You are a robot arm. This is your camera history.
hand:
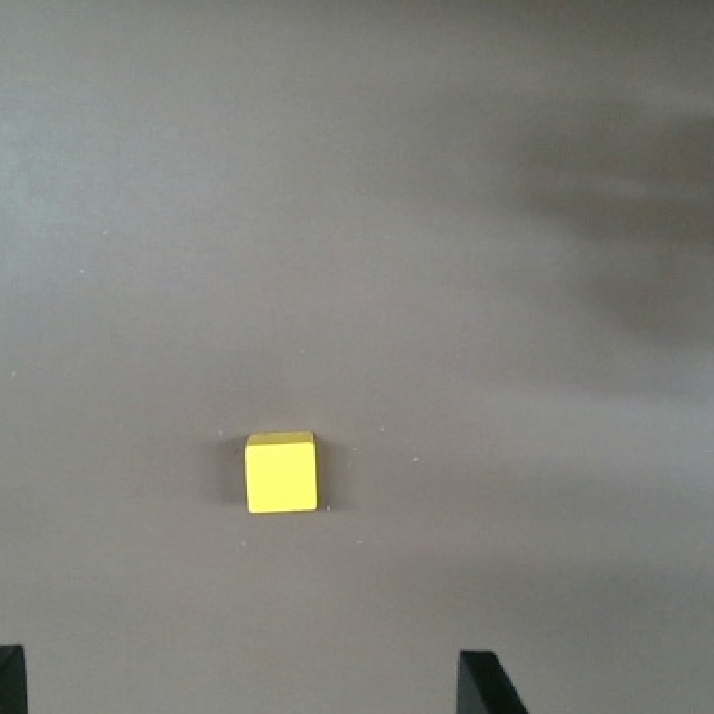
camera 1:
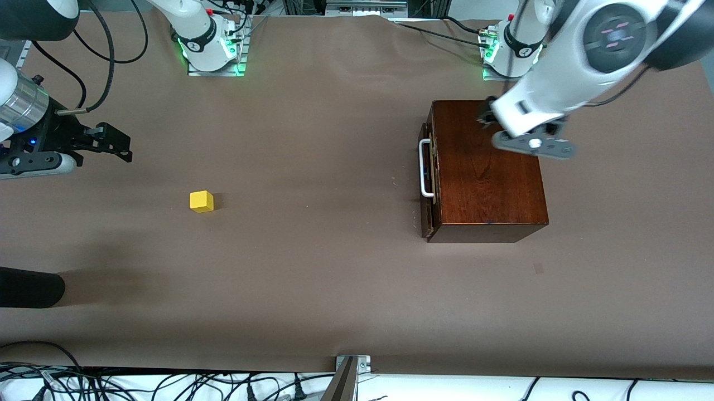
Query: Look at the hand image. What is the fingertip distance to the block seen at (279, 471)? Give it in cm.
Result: 36.0 centimetres.
